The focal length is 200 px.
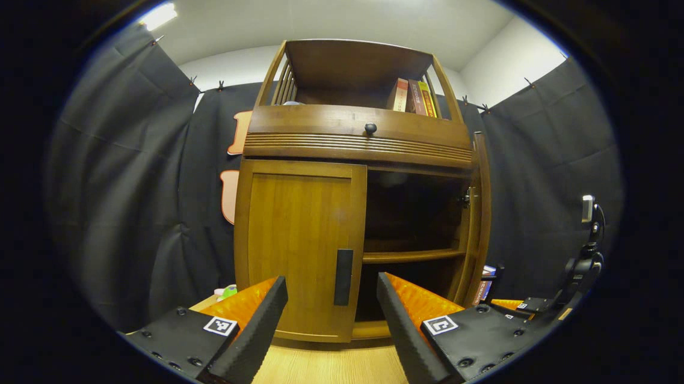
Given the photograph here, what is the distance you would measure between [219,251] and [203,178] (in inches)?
18.24

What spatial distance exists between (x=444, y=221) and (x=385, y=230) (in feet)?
0.846

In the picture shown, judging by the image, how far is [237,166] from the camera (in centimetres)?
87.1

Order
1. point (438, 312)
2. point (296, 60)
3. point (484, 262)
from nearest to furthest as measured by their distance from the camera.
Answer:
point (438, 312) < point (484, 262) < point (296, 60)

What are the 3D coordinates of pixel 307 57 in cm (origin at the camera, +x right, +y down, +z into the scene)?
(-13.3, -63.5, 60.8)

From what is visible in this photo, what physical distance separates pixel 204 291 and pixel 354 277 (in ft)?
3.204

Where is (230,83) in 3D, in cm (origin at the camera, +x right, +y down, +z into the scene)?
(-78.8, -89.5, 100.8)

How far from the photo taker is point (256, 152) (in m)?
0.377

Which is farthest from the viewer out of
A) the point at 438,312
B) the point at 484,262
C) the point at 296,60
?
the point at 296,60

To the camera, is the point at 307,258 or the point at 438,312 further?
the point at 307,258

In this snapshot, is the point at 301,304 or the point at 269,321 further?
the point at 301,304

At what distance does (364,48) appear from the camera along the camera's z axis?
544 millimetres

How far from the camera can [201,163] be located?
2.730ft

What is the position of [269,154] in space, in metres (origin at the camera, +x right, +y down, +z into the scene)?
(-0.151, -0.090, 0.378)

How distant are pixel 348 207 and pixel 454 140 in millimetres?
322

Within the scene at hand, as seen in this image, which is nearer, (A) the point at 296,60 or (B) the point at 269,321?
(B) the point at 269,321

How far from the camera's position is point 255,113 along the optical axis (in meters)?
0.404

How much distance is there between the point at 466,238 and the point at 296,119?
20.11 inches

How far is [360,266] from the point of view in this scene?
0.364 meters

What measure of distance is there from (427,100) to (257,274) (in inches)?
31.32

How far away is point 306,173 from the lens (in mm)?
379

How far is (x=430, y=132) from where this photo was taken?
0.408 m

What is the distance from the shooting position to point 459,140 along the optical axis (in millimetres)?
403
